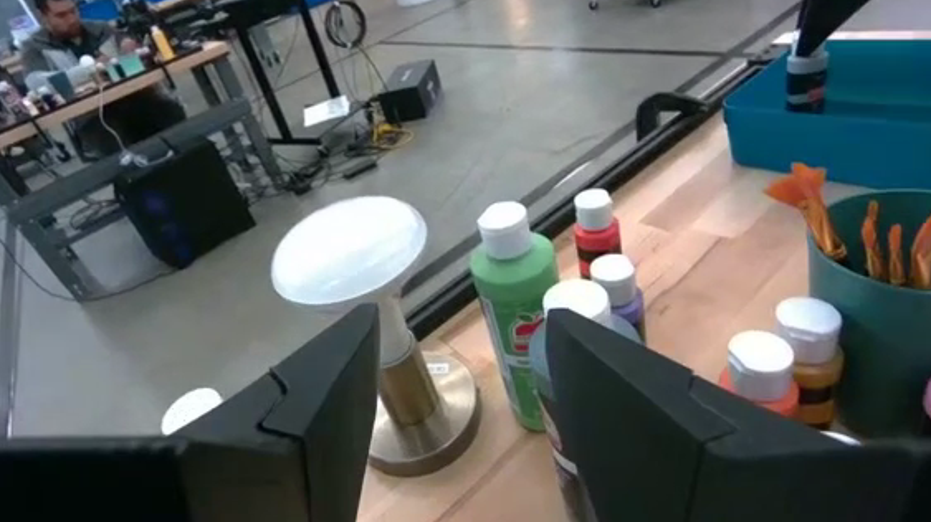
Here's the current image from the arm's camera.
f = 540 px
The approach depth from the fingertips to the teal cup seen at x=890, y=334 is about 0.122 meters.
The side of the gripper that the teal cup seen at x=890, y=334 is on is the right.
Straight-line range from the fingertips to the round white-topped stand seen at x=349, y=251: 0.199 meters.
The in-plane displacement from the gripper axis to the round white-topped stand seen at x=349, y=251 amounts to 0.047 meters left and 0.057 meters down.
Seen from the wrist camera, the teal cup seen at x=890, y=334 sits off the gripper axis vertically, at 0.073 meters down.
